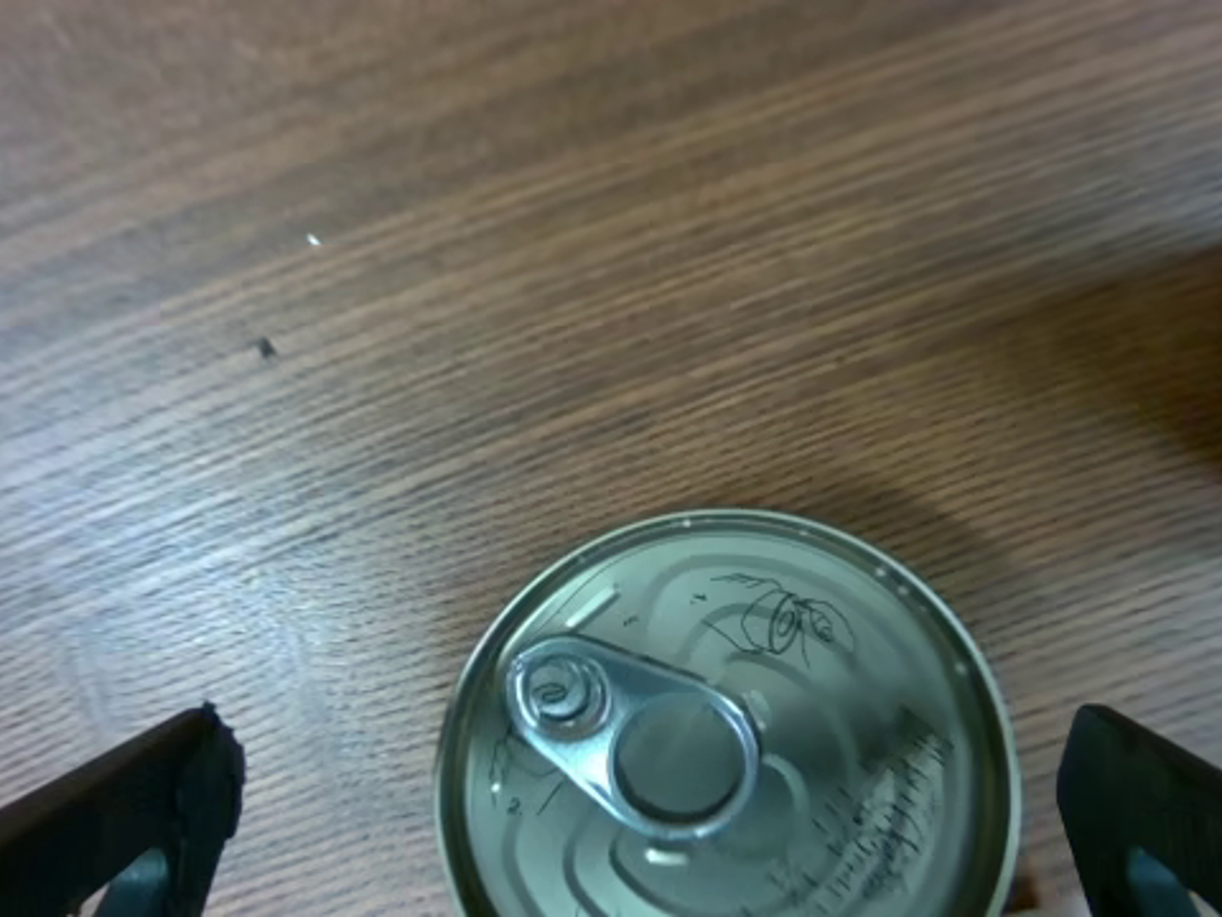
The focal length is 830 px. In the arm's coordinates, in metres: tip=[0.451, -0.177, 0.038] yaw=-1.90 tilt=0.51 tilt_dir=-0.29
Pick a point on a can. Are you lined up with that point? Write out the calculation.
Can: pixel (731, 752)
Spot straight below the gripper: (644, 720)
Offset right in the picture ≈ 0.011 m
Offset up in the picture ≈ -0.005 m
Picture right, in the arm's axes = (cos(yaw), sin(yaw)) = (cos(-1.90), sin(-1.90)) = (-0.323, -0.946)
Picture up, in the arm's axes = (-sin(yaw), cos(yaw)) = (0.946, -0.323)
Move = offset right × picture right + offset up × picture up = 0.011 × (-0.323, -0.946) + (-0.005) × (0.946, -0.323) = (-0.008, -0.009) m
Goal = tip + move = (0.451, -0.177) + (-0.008, -0.009) = (0.443, -0.186) m
Distance to move = √((-0.008)² + (-0.009)²) = 0.012 m
Lined up (within 0.02 m)? 0.012 < 0.02, so yes
